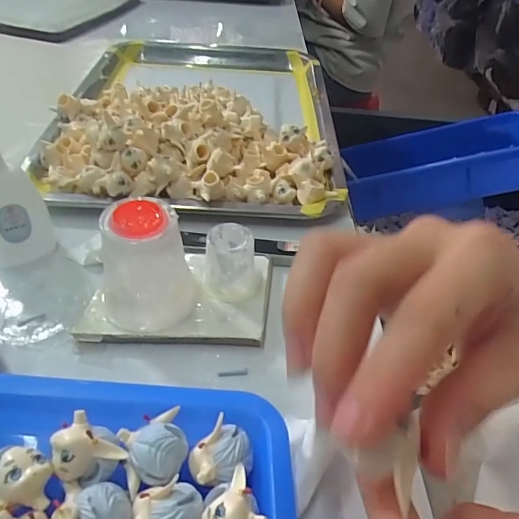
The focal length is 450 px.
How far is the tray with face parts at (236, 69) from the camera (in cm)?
45.7
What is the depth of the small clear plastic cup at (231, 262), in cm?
27.6
